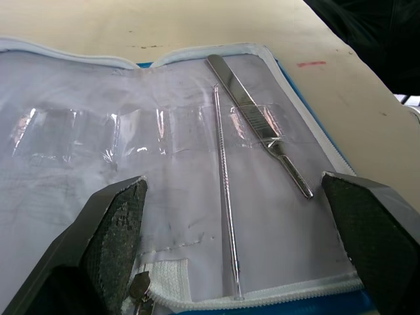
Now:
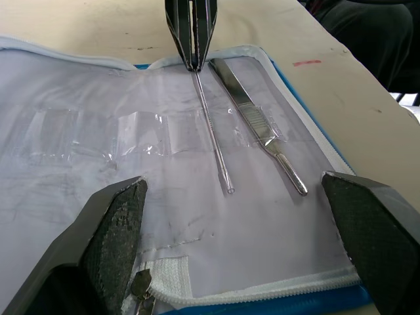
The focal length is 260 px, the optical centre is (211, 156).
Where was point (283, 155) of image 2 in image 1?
[287, 158]
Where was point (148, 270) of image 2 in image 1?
[147, 272]
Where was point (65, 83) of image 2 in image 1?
[67, 82]
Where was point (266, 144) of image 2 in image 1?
[269, 145]
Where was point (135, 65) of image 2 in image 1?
[138, 64]
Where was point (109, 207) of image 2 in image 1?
on the gripper
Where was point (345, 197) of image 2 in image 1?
on the gripper
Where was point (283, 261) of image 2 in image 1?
[283, 266]
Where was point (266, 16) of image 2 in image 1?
[271, 14]
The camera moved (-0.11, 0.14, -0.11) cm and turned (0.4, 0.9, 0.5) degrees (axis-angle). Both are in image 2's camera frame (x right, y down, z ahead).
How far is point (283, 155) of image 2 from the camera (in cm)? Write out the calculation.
In image 1: (287, 158)
Lens distortion: small
Corrected for the turn = (287, 158) rotated by (-0.4, -0.9, -0.5) degrees = (283, 159)
Parallax in y = 159 - 155 = 4 px, too small to triangulate
Estimated depth ≈ 11.2 cm
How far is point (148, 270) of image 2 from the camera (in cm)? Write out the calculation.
In image 1: (147, 272)
Lens distortion: small
Corrected for the turn = (147, 272) rotated by (-0.4, -0.9, -0.5) degrees = (143, 275)
Parallax in x = 143 - 148 = -5 px, too small to triangulate
Estimated depth ≈ 8.2 cm
